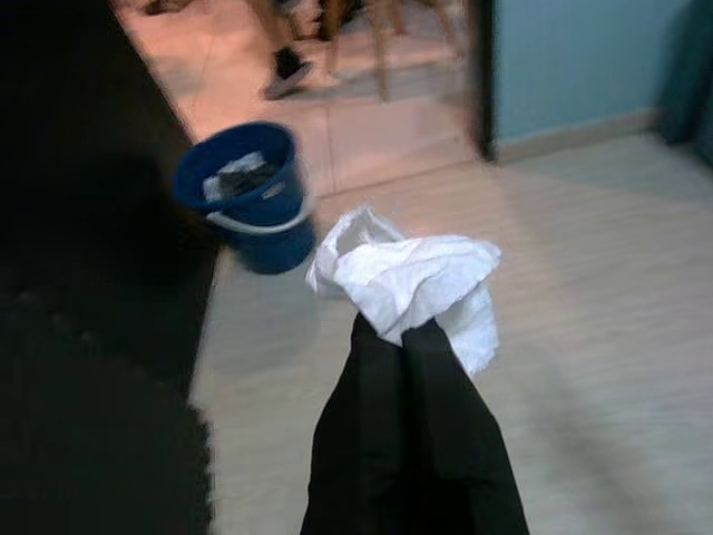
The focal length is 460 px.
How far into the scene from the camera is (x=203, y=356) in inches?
40.55

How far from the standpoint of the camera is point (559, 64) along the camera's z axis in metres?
1.021

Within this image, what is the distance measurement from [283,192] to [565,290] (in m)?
0.627

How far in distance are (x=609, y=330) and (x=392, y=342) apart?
0.936m

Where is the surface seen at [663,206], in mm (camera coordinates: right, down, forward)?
(669, -138, 995)

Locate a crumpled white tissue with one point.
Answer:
(410, 282)

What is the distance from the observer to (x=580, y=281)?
3.093 feet

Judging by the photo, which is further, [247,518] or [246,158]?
[246,158]

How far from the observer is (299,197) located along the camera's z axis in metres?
1.030

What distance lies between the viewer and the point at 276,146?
3.586 feet

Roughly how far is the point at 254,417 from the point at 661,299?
0.838 m

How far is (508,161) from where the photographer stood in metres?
1.213

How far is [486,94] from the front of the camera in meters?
1.078

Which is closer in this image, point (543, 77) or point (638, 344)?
point (638, 344)

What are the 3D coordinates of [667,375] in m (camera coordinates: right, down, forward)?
(0.561, 0.193, 0.823)

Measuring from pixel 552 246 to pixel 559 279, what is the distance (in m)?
0.089

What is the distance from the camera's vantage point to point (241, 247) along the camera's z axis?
1065mm
